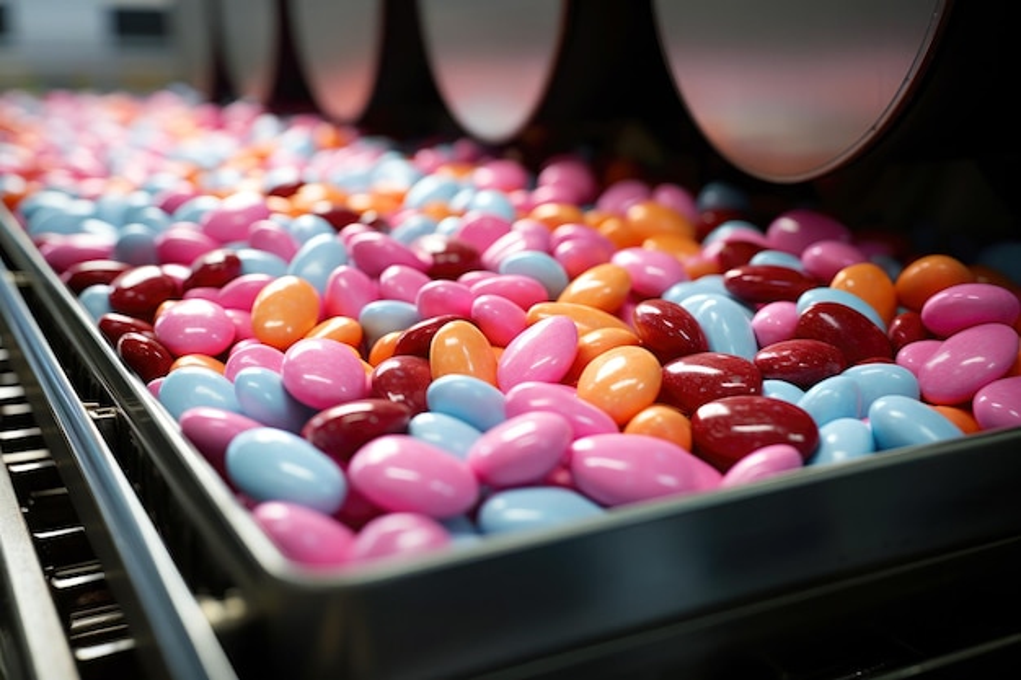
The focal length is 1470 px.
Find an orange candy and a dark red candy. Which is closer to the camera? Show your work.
Orange candy: at (576, 315), depth ≈ 26.7 cm
Dark red candy: at (749, 428), depth ≈ 21.5 cm
Depths: 21.5 < 26.7
Answer: dark red candy
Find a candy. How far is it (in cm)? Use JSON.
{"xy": [635, 468], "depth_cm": 20.1}
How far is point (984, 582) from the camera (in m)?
0.205
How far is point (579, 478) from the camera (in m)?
0.204
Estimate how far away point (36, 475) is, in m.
0.265
